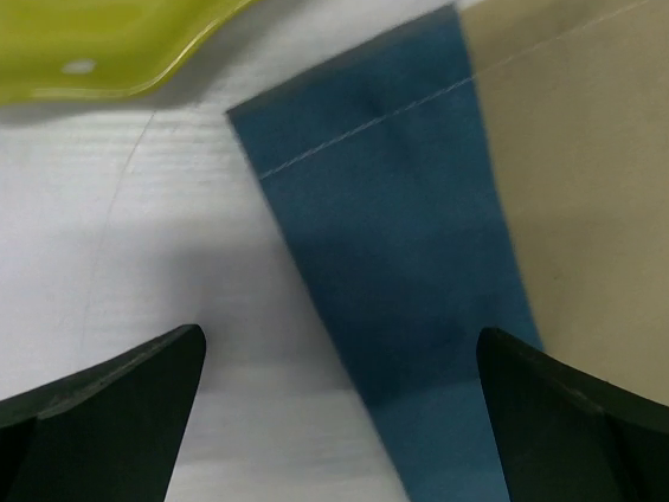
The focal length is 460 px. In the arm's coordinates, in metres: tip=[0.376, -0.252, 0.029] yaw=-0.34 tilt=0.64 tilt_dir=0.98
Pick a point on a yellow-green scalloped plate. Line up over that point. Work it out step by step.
Yellow-green scalloped plate: at (56, 45)
Where the gripper would land: (338, 331)
Error right in the picture ~ -0.070 m
Error up in the picture ~ 0.082 m
Picture right, in the arm's axes = (cos(yaw), sin(yaw)) = (cos(-0.34), sin(-0.34)) = (0.943, -0.333)
Picture up, in the arm's axes = (-sin(yaw), cos(yaw)) = (0.333, 0.943)
Move = error right * picture right + error up * picture up = -0.070 * (0.943, -0.333) + 0.082 * (0.333, 0.943) = (-0.039, 0.101) m
New position = tip + move = (0.376, -0.252) + (-0.039, 0.101) = (0.337, -0.151) m
Distance to move = sqrt((-0.039)**2 + 0.101**2) = 0.108 m
Lined up already (within 0.02 m)? 0.108 >= 0.02, so no
